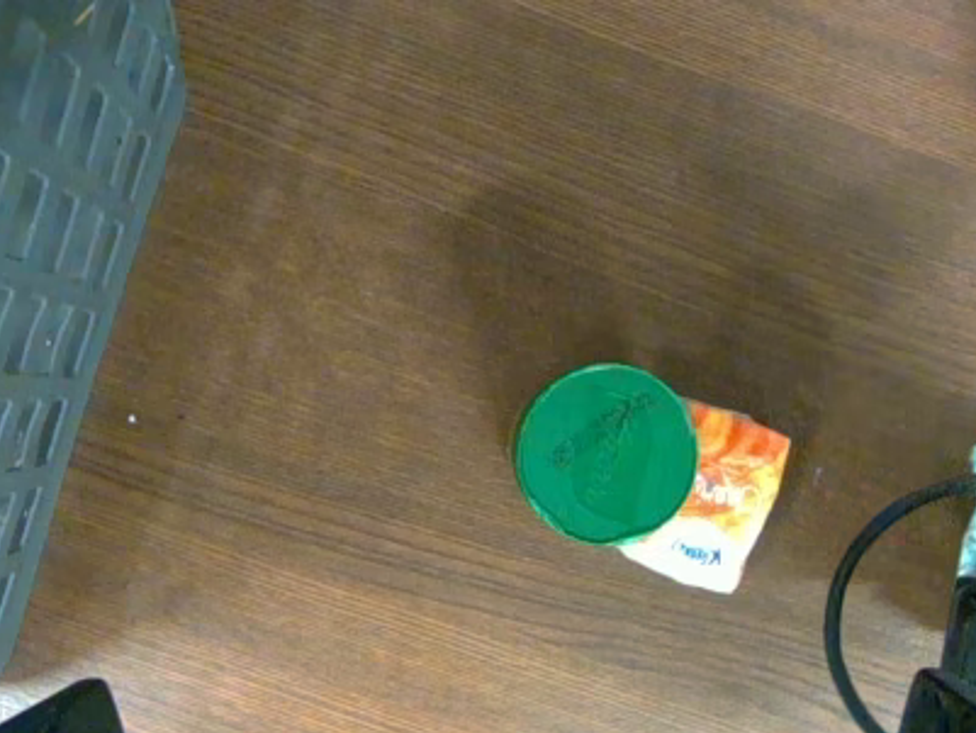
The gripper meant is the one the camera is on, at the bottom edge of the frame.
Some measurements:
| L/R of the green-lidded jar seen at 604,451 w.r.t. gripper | right |
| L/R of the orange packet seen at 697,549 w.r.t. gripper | right |
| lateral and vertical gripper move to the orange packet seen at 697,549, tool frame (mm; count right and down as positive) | 77, 119 |
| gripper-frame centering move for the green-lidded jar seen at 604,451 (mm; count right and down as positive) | 31, 57 |
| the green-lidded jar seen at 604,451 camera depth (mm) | 286 |
